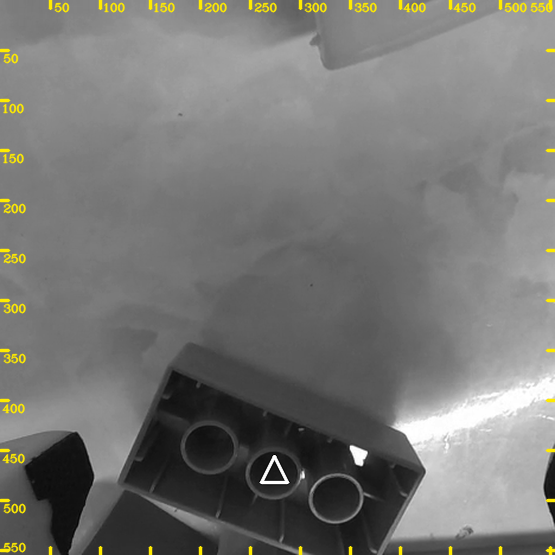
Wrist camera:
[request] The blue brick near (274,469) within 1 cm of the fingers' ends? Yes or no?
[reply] No
